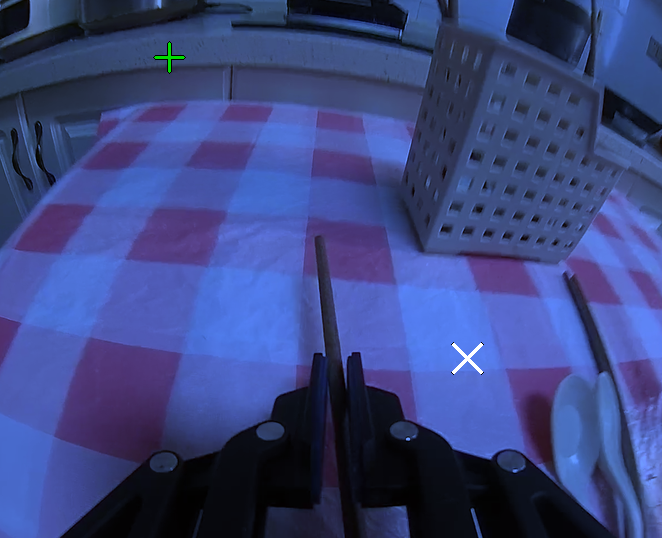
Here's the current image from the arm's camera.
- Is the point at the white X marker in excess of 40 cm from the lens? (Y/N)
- N
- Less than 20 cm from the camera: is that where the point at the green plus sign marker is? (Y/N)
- N
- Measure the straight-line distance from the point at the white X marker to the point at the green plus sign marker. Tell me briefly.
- About 44.8 cm.
